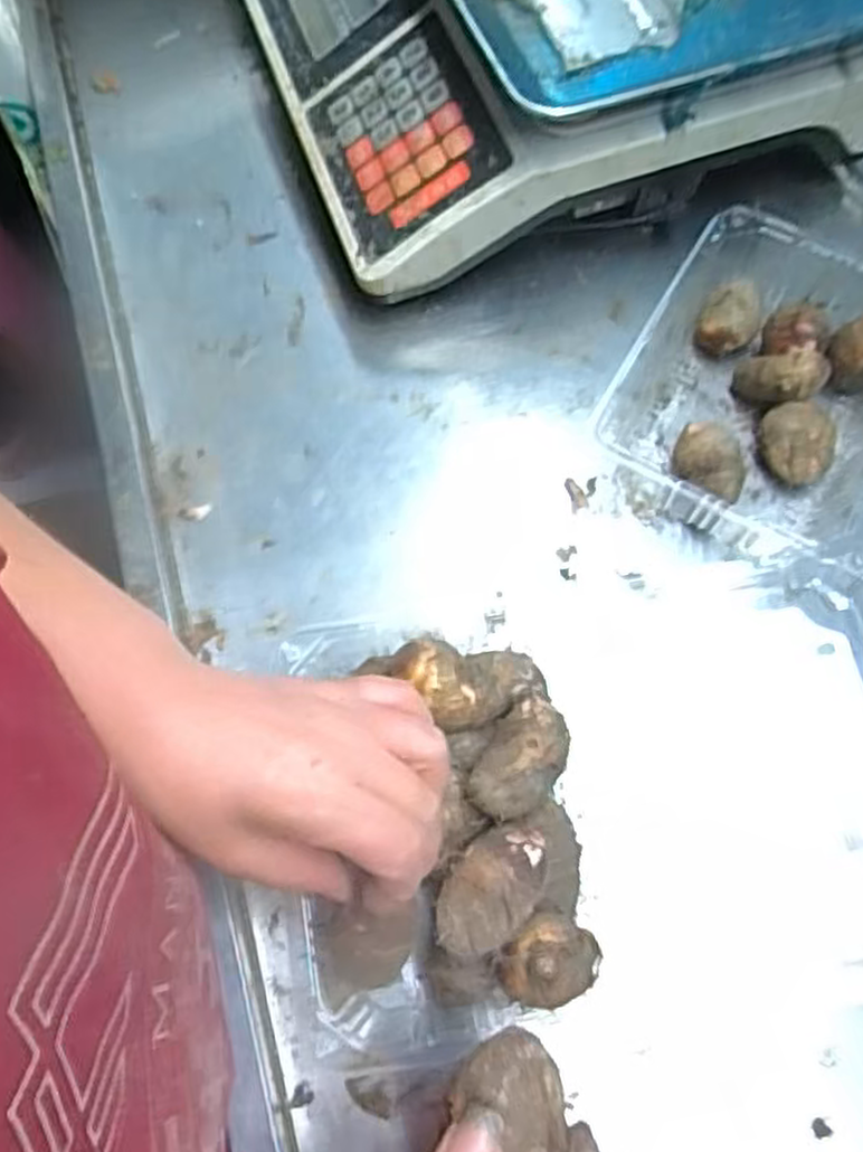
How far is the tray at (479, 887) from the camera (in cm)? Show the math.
Endpoints: (440, 639), (440, 1060)
True size ≈ 17.6 cm
Size in the image = 1060 − 639 = 421 px
Focal length ≈ 840 px
Depth = focal length × true size ÷ size in the image = 840 × 17.6 ÷ 421 = 35.1 cm
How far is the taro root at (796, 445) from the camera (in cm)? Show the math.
Endpoints: (797, 401), (797, 489)
True size ≈ 4.7 cm
Size in the image = 489 − 401 = 88 px
Depth = focal length × true size ÷ size in the image = 840 × 4.7 ÷ 88 = 44.9 cm
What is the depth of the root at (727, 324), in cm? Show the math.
Endpoints: (727, 282), (727, 358)
True size ≈ 4.3 cm
Size in the image = 358 − 282 = 76 px
Depth = focal length × true size ÷ size in the image = 840 × 4.3 ÷ 76 = 47.5 cm
